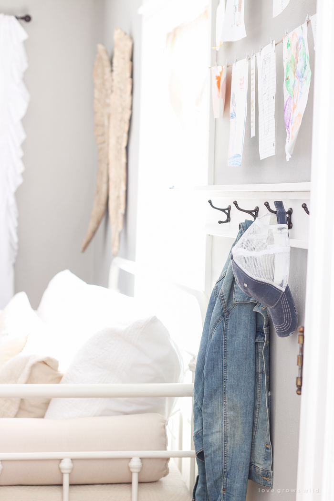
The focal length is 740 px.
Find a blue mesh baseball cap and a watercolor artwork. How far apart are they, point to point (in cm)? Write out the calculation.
Blue mesh baseball cap: at (266, 267), depth ≈ 165.5 cm
Watercolor artwork: at (295, 83), depth ≈ 173.6 cm
Difference across the image ≈ 43.7 cm
Depth difference = 173.6 − 165.5 = 8.1 cm
Distance = √(difference across the image² + depth difference²) = √(43.7² + 8.1²) = 44.4 cm
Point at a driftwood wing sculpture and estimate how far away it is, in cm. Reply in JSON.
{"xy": [119, 130], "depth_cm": 342.2}
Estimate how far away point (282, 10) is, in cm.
182.3
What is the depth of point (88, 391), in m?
1.87
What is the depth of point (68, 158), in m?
4.16
